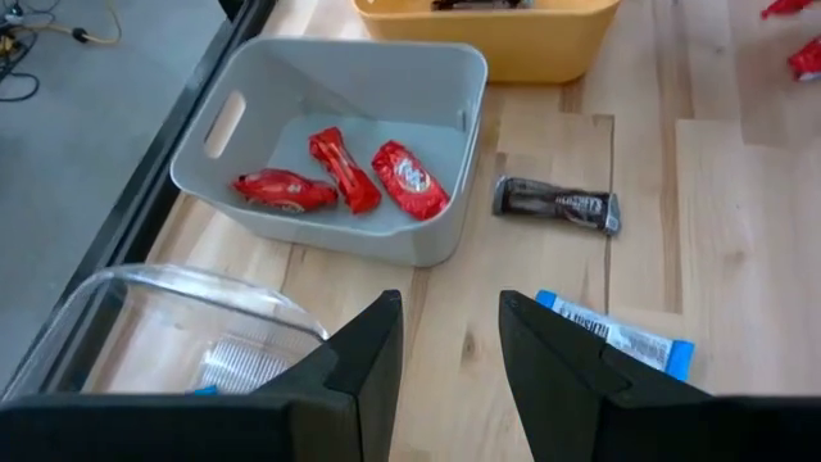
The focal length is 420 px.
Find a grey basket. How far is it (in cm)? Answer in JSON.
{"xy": [336, 78], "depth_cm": 33.2}
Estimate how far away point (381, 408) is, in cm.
7.5
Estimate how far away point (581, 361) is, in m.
0.068
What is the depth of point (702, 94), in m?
0.321
